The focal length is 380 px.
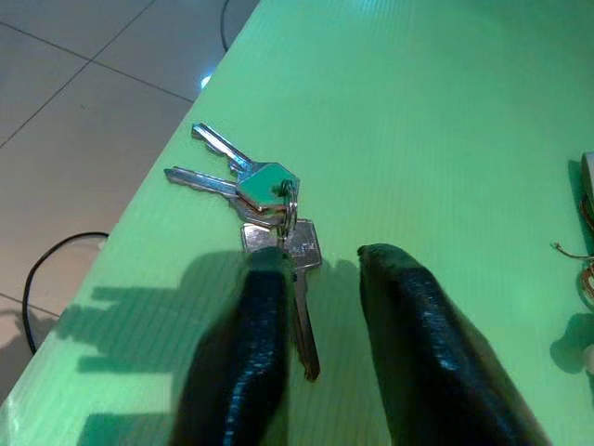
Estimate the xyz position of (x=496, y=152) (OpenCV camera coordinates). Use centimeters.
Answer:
(9.8, -3.4, 18.8)

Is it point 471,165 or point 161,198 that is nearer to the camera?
point 161,198

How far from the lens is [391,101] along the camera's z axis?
0.187 meters

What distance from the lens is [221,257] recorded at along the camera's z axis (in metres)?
0.121

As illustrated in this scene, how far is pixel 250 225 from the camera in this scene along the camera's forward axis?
0.125 metres

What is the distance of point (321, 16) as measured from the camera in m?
0.213

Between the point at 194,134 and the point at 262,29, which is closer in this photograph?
the point at 194,134

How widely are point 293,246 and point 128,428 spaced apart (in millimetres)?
66

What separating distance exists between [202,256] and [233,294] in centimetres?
3.9

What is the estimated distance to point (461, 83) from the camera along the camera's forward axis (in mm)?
215

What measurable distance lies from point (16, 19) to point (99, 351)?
1.062 m

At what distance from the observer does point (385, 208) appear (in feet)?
0.488

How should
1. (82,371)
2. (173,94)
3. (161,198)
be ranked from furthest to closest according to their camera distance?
(173,94), (161,198), (82,371)

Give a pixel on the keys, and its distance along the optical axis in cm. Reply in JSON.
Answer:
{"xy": [264, 200], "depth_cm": 12.8}

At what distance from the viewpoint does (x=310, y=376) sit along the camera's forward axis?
105 mm

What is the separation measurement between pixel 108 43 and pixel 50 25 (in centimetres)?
12.9

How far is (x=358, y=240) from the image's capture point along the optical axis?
0.137m

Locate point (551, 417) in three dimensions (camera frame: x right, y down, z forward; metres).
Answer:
(0.080, 0.063, 0.121)
